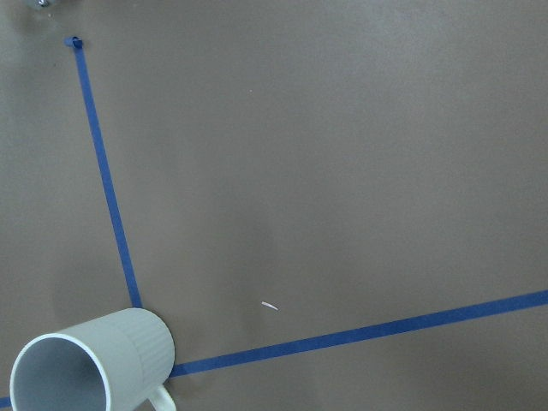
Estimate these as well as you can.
Question: Point <322, 121> — depth, in centimeters? Reply in plain English.
Answer: It's 32.9 cm away.

Question: Give me the range from the camera to point <114, 62>. Measure in centimeters. Reply in plain English.
Answer: I'd estimate 37.7 cm.

Question: Taking 46 cm as the threshold, is point <309, 312> beyond it from the camera?
Answer: No

